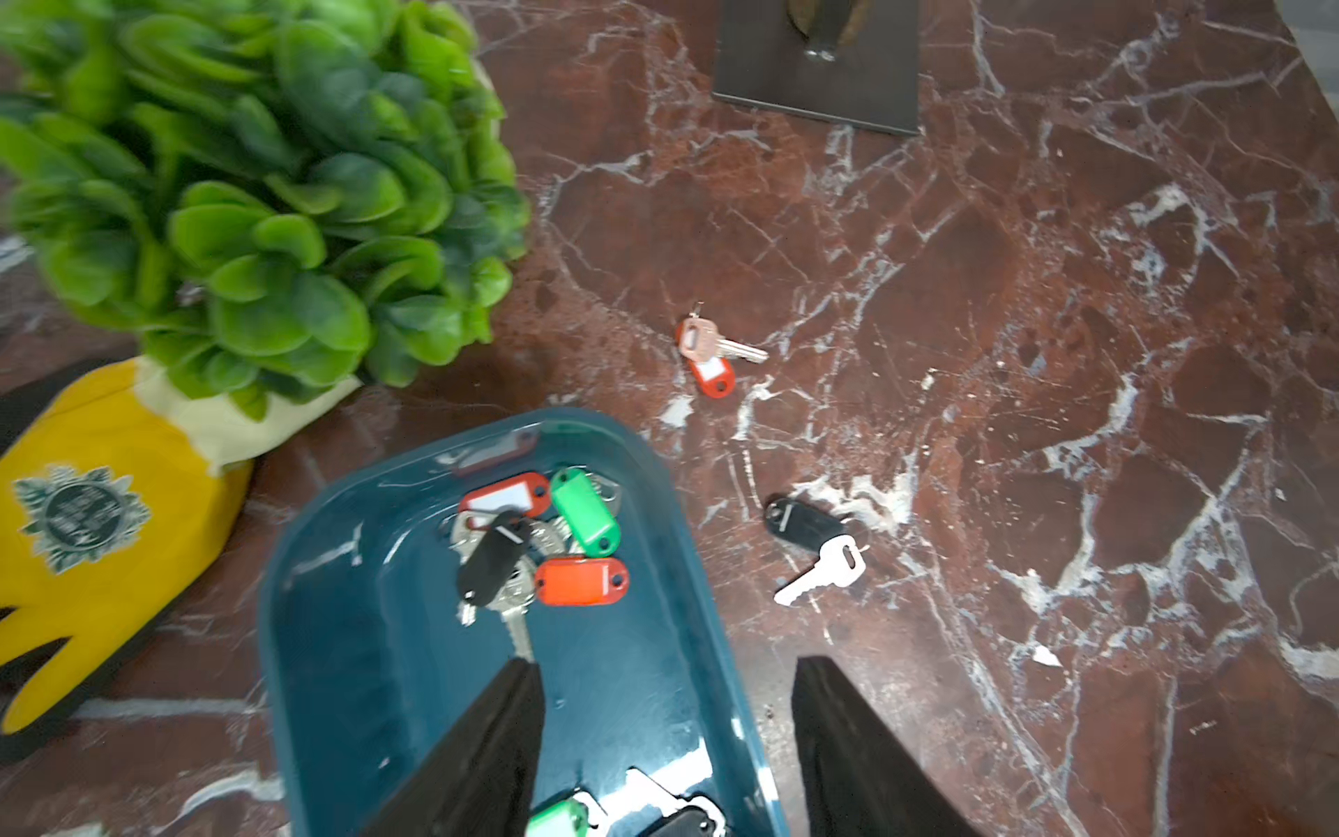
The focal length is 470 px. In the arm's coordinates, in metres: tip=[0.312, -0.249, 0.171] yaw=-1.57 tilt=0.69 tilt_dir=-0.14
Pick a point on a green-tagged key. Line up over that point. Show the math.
Green-tagged key: pixel (583, 510)
Going straight down, the gripper lands at: (632, 584)
Gap right in the picture ≈ -0.027 m
Gap up in the picture ≈ 0.036 m
Picture right, in the arm's axes = (cos(yaw), sin(yaw)) = (cos(-1.57), sin(-1.57)) = (0.001, -1.000)
Picture up, in the arm's axes = (-sin(yaw), cos(yaw)) = (1.000, 0.001)
Move = gap right × picture right + gap up × picture up = -0.027 × (0.001, -1.000) + 0.036 × (1.000, 0.001) = (0.036, 0.027) m
Goal = tip + move = (0.312, -0.249) + (0.036, 0.027) = (0.348, -0.222) m
Distance to move = √(0.036² + 0.027²) = 0.045 m
Lined up before moving (within 0.02 m)? 0.045 ≥ 0.02, so no
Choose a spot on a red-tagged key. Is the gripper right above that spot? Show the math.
Red-tagged key: pixel (574, 582)
Going straight down, the gripper lands at: (632, 584)
Gap right in the picture ≈ -0.031 m
Gap up in the picture ≈ 0.001 m
Picture right, in the arm's axes = (cos(yaw), sin(yaw)) = (cos(-1.57), sin(-1.57)) = (0.001, -1.000)
Picture up, in the arm's axes = (-sin(yaw), cos(yaw)) = (1.000, 0.001)
Move = gap right × picture right + gap up × picture up = -0.031 × (0.001, -1.000) + 0.001 × (1.000, 0.001) = (0.001, 0.031) m
Goal = tip + move = (0.312, -0.249) + (0.001, 0.031) = (0.313, -0.218) m
Distance to move = √(0.001² + 0.031²) = 0.031 m
Lined up (within 0.02 m)? 0.031 ≥ 0.02, so no
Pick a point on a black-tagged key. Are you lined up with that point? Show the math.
Black-tagged key: pixel (490, 565)
Going straight down, the gripper lands at: (632, 584)
Gap right in the picture ≈ -0.073 m
Gap up in the picture ≈ 0.010 m
Picture right, in the arm's axes = (cos(yaw), sin(yaw)) = (cos(-1.57), sin(-1.57)) = (0.001, -1.000)
Picture up, in the arm's axes = (-sin(yaw), cos(yaw)) = (1.000, 0.001)
Move = gap right × picture right + gap up × picture up = -0.073 × (0.001, -1.000) + 0.010 × (1.000, 0.001) = (0.010, 0.073) m
Goal = tip + move = (0.312, -0.249) + (0.010, 0.073) = (0.322, -0.176) m
Distance to move = √(0.010² + 0.073²) = 0.074 m
Lined up (within 0.02 m)? 0.074 ≥ 0.02, so no
